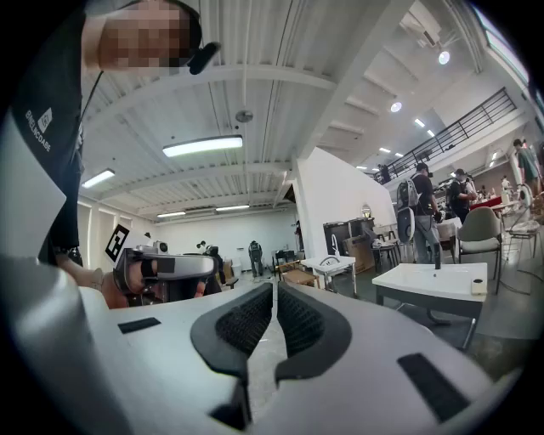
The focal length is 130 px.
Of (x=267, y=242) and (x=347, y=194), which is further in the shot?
(x=267, y=242)

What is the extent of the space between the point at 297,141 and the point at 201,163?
199.1cm

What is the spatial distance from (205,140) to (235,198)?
2850 millimetres

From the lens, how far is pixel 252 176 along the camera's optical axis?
326.0cm

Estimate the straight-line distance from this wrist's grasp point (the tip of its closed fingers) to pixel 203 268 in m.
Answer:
0.08

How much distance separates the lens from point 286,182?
3367 millimetres

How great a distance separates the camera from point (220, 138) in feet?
5.00

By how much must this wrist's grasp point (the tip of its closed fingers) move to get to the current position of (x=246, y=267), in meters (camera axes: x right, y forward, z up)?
(-1.107, 4.625, -1.844)

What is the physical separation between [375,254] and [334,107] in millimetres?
2637

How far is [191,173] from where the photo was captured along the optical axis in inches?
97.09

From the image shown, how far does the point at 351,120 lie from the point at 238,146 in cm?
563.9

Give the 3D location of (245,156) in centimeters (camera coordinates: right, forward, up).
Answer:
(-58.8, 230.5, 118.4)

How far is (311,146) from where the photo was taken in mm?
2059

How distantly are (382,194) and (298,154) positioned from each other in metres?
3.83

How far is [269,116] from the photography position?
1.60 metres

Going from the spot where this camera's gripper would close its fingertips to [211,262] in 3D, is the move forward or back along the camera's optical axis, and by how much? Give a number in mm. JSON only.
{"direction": "forward", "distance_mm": 31}

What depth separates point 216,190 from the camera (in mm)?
3721

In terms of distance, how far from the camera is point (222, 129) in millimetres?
1667

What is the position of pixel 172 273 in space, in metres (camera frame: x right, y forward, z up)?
(-0.119, 0.119, -0.065)

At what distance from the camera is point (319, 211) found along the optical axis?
2304 millimetres

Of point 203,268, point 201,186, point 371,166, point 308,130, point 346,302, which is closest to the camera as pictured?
point 346,302

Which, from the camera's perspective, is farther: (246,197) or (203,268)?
(246,197)

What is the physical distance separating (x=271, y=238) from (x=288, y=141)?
11.648ft

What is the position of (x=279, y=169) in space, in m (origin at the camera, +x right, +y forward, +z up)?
(0.078, 2.811, 1.105)

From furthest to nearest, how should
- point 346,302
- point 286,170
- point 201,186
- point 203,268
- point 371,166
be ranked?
point 371,166 > point 201,186 > point 286,170 > point 203,268 > point 346,302

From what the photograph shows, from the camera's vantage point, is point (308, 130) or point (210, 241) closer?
point (308, 130)

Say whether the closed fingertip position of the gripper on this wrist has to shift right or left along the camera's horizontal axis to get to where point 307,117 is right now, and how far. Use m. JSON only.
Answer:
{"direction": "right", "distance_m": 0.491}
